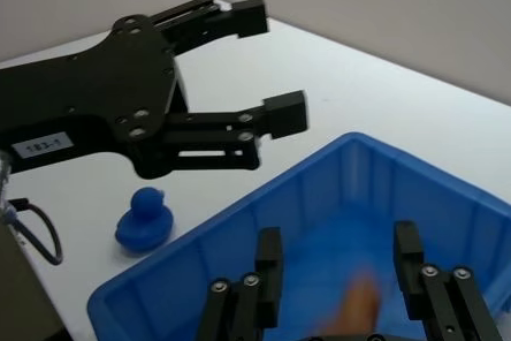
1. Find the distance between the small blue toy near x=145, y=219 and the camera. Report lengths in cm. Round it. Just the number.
38
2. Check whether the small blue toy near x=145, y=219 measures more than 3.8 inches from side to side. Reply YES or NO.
NO
